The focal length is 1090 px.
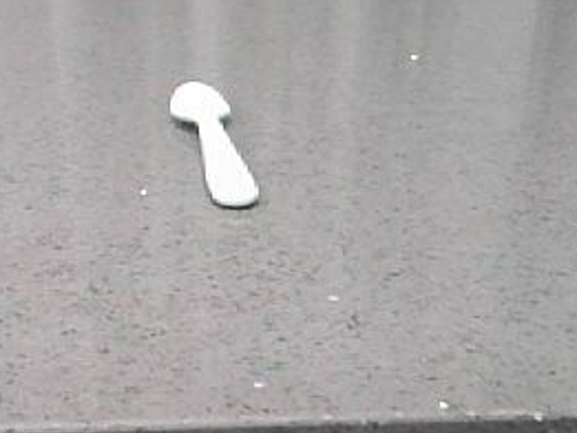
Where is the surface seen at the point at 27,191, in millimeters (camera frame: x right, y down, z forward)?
(-122, -12, 509)

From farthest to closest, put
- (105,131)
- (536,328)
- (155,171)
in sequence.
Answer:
(105,131)
(155,171)
(536,328)

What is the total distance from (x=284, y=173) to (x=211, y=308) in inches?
5.91

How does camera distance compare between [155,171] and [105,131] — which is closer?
[155,171]

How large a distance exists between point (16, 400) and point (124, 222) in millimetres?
148

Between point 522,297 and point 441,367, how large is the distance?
68 millimetres

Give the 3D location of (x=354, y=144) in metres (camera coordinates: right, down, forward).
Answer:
(0.035, -0.038, 0.590)

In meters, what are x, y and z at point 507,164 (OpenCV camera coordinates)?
(0.111, -0.026, 0.568)

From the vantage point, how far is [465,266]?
45.2cm

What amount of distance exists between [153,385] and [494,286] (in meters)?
0.150

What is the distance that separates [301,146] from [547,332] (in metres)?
0.214

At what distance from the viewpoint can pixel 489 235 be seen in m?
0.483

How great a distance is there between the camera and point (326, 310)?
41.1 cm

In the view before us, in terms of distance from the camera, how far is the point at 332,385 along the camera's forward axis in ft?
1.187

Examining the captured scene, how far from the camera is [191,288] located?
0.422m

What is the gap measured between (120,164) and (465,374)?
0.239 meters

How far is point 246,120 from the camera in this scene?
24.46 inches

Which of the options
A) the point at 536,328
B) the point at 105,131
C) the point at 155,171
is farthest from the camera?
the point at 105,131

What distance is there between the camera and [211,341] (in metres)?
0.385

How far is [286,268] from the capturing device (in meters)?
0.443

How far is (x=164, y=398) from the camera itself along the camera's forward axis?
1.147 feet
